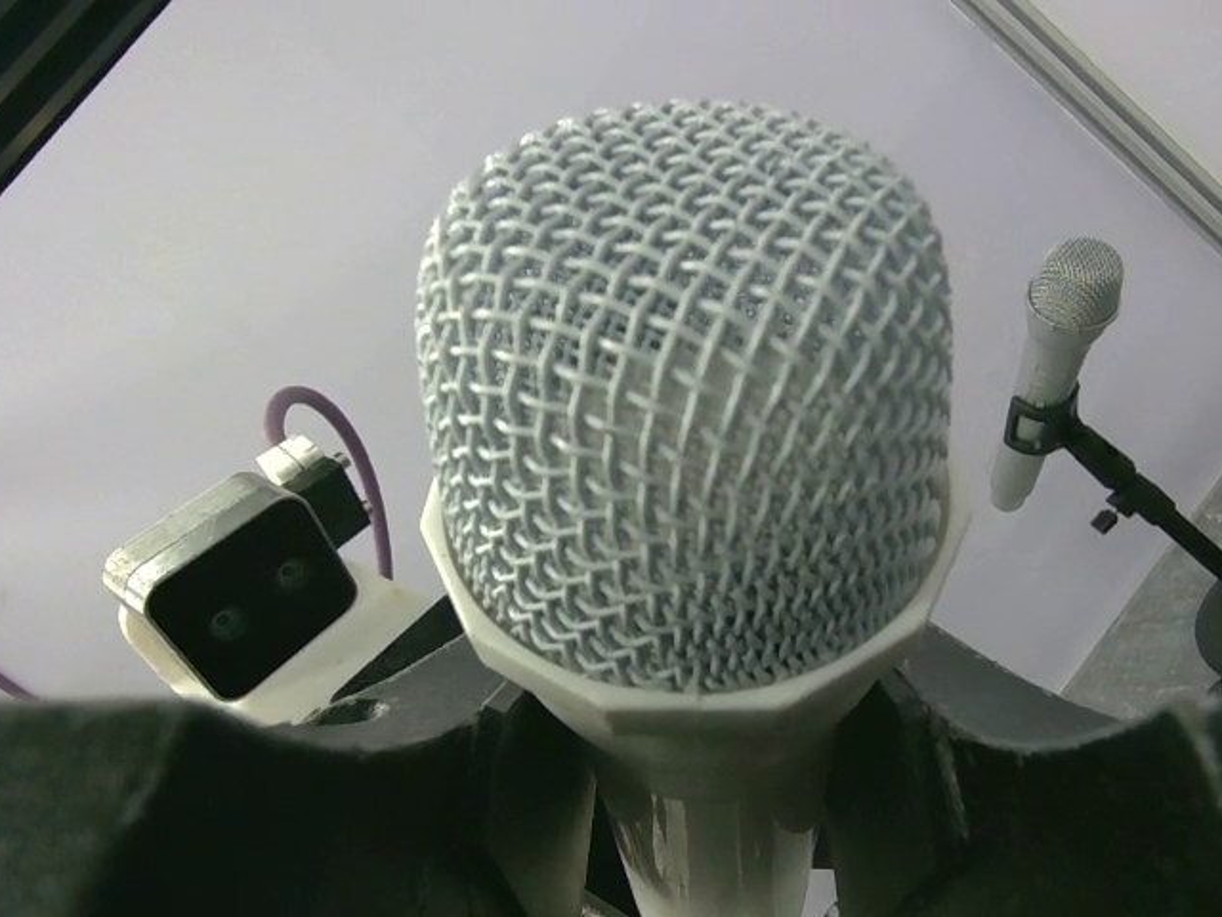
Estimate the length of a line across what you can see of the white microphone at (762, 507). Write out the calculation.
Actual size ~ 5.2 cm
Edge pixels: (422, 518), (960, 502)
Size in the image = sqrt((960 - 422)**2 + (518 - 502)**2) = 538 px
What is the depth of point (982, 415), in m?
0.75
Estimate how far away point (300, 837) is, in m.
0.04
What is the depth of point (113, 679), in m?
0.65
